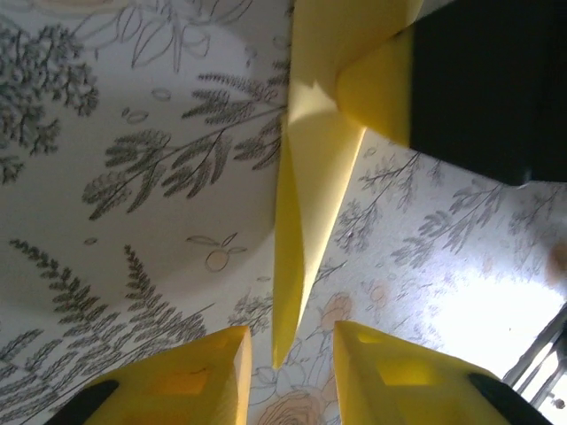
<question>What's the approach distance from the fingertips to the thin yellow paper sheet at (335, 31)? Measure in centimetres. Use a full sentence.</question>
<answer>The fingertips would draw level with the thin yellow paper sheet at (335, 31) after a forward move of 8.1 centimetres.</answer>
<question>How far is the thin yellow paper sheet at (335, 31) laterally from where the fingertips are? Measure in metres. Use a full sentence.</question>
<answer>The sideways correction needed to align the end effector with the thin yellow paper sheet at (335, 31) is 0.017 metres to the right.</answer>
